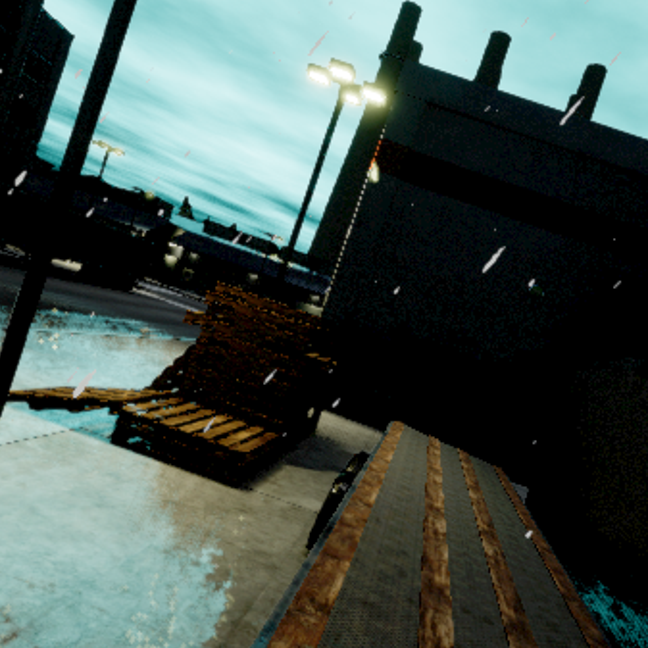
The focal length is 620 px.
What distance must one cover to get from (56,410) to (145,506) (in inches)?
139

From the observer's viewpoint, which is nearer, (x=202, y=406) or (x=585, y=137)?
(x=202, y=406)

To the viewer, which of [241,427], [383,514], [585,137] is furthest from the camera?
[585,137]

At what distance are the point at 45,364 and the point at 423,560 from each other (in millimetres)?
11005

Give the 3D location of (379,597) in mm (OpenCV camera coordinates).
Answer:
(318, 1505, 3268)

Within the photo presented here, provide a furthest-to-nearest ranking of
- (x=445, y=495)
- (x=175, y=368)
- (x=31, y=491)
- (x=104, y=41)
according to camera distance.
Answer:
1. (x=175, y=368)
2. (x=104, y=41)
3. (x=31, y=491)
4. (x=445, y=495)

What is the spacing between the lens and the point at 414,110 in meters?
19.0

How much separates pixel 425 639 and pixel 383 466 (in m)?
3.57

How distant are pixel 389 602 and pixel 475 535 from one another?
7.69 ft

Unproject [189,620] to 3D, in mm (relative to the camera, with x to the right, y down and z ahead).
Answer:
(-1090, 2485, 5172)

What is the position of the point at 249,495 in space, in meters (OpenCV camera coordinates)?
(-1.01, 2.47, 8.86)

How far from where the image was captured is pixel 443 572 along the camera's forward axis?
4.00 meters

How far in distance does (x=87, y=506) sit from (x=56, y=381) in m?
5.69

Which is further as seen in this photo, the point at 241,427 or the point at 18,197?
the point at 18,197

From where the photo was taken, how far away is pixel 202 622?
17.1ft

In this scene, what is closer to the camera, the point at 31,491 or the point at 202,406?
the point at 31,491

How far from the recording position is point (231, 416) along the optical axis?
36.6ft

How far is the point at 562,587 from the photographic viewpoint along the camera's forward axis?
4742 mm

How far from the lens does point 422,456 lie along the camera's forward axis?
818 cm

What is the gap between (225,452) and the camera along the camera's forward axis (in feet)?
29.5

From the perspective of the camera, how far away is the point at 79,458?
27.3ft

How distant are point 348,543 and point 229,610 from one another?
2.25 m

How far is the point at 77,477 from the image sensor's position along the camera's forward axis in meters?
7.64
